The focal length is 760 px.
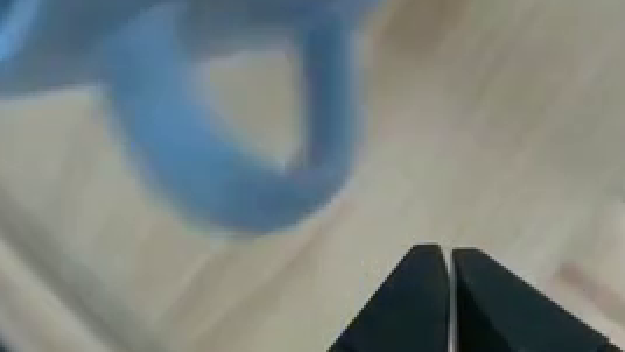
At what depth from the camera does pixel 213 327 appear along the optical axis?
8.48 inches

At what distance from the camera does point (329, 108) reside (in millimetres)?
121

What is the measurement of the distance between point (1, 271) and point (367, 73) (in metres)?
0.40

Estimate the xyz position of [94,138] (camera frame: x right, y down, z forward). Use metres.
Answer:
(-0.062, -0.011, 0.226)

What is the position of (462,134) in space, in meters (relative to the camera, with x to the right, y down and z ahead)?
(0.034, -0.009, 0.166)

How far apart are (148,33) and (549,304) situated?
0.191 feet

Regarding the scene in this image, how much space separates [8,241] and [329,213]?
0.12 m

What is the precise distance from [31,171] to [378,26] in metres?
0.13

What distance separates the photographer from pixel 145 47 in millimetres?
96

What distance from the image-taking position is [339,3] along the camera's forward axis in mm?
127

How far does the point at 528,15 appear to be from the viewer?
153mm

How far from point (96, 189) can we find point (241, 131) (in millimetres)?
56

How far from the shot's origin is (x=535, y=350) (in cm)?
7.3

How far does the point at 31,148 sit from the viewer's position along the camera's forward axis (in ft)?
0.79

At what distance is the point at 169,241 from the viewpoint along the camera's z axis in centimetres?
21.8

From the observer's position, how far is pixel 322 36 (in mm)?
126

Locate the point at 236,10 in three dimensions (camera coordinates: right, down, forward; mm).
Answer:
(-11, -24, 110)

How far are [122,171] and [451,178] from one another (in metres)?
0.10
